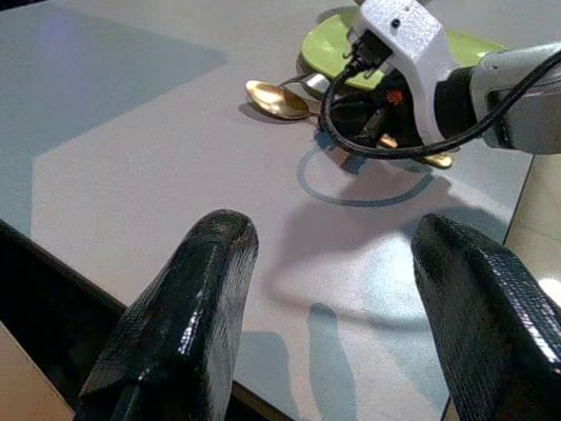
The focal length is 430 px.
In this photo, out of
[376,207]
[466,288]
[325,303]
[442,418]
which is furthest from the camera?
[376,207]

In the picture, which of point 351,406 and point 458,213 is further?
point 458,213

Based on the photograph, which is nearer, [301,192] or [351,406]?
[351,406]

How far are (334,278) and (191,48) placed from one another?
0.358 m

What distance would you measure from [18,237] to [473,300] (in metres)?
0.278

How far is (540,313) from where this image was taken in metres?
0.062

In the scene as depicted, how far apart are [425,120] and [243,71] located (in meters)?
0.229

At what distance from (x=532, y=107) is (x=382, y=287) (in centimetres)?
12.9

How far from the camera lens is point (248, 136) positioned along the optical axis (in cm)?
34.5

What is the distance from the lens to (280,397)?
190 mm

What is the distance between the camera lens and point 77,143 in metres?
0.342

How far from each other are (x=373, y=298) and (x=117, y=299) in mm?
136

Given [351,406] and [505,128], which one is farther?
[505,128]

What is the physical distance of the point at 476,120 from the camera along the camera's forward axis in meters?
0.255

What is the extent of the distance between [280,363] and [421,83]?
181mm

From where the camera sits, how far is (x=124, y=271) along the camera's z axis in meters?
0.244

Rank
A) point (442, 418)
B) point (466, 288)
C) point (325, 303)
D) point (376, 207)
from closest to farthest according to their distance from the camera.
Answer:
1. point (466, 288)
2. point (442, 418)
3. point (325, 303)
4. point (376, 207)

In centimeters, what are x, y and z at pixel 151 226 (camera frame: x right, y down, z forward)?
(-8.1, 1.0, 27.0)

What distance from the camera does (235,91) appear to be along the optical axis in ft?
1.322

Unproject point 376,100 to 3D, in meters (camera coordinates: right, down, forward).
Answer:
(0.069, -0.079, 0.304)

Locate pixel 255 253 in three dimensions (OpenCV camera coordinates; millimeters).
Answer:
(-6, 11, 110)

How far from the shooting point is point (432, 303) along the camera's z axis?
9.0 cm

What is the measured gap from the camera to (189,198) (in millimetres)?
289
